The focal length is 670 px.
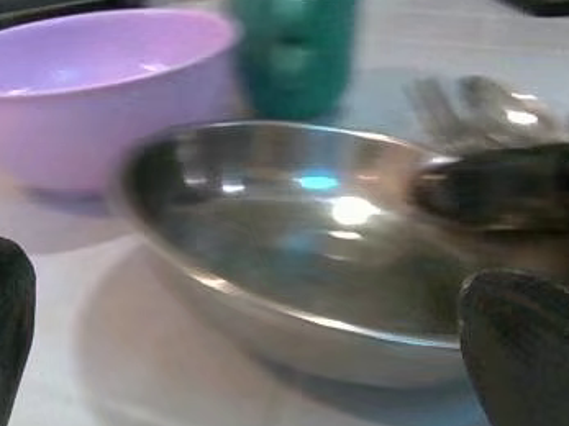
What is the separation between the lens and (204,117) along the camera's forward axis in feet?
0.943

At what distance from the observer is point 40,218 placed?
0.290 m

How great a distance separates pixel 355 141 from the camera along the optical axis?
0.300 metres

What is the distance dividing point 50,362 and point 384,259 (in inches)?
5.12

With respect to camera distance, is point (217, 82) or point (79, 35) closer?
point (217, 82)

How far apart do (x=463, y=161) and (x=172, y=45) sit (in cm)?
16.9

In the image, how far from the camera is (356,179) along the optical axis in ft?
0.984

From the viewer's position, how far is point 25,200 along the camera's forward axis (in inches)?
12.04

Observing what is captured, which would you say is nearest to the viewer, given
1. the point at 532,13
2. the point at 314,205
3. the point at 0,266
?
the point at 0,266

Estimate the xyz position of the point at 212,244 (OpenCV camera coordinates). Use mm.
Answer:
(-28, 12, 258)

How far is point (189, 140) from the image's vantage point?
27.3 cm

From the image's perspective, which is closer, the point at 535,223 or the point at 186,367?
the point at 186,367

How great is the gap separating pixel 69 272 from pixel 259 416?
0.104 m

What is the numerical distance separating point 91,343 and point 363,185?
139mm

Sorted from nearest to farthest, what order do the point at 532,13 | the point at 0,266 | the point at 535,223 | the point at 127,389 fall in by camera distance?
the point at 0,266 < the point at 127,389 < the point at 535,223 < the point at 532,13

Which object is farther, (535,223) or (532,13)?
(532,13)

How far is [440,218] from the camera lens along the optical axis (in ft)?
0.885

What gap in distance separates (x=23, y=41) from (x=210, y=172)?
0.494 ft

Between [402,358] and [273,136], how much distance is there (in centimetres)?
14.5

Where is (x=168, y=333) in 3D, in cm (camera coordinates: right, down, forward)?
(-3.9, 4.1, 22.3)

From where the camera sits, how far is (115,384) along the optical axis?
0.201m

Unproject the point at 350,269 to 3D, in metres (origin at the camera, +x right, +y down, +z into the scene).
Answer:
(0.025, 0.022, 0.258)

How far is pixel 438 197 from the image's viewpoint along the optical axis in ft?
0.869
